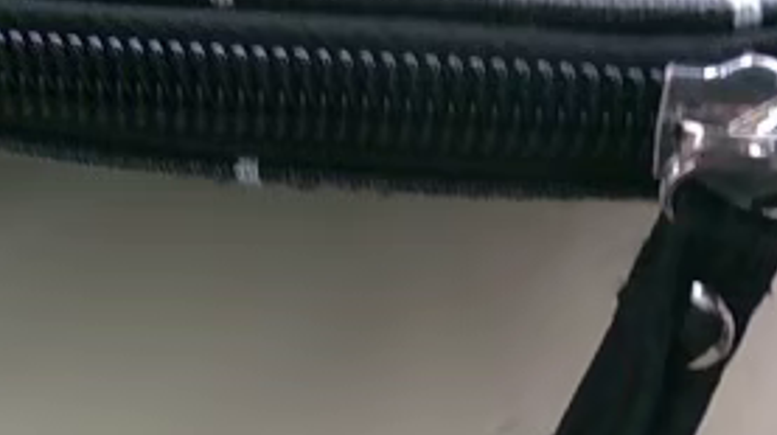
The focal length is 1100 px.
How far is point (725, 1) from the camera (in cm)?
8.7
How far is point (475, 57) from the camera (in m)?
0.086
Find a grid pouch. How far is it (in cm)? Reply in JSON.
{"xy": [758, 43], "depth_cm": 8.3}
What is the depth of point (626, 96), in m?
0.084
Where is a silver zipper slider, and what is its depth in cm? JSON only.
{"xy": [747, 130], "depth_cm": 8.1}
